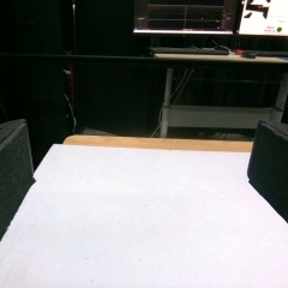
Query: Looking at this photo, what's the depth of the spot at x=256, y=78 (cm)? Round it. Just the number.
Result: 223
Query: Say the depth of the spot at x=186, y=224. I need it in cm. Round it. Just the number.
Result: 28
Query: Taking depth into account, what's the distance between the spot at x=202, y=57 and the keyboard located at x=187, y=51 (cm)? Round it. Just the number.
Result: 11
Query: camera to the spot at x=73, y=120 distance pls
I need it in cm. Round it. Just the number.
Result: 201
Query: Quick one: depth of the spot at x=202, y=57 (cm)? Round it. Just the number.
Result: 147
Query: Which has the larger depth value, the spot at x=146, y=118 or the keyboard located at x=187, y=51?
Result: spot at x=146, y=118
